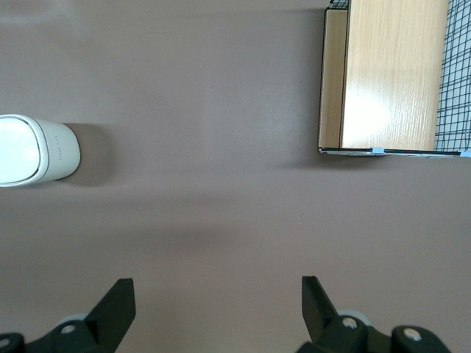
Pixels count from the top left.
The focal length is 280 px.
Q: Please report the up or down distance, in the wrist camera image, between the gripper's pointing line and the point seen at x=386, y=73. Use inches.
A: 7.0 inches up.
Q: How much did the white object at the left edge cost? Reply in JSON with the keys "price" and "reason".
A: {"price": null, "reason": "The photo can't show what it cost, and no price tag is visible."}
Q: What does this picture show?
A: A robot's black gripper fingers point over a plain greyish-beige surface that holds a white rounded container at the left and a light wood-coloured object beside black wire mesh at the upper right.
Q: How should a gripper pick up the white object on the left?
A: Close the fingers gently around its rounded sides, without squeezing hard.
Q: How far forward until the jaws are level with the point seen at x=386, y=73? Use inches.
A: 12.6 inches.
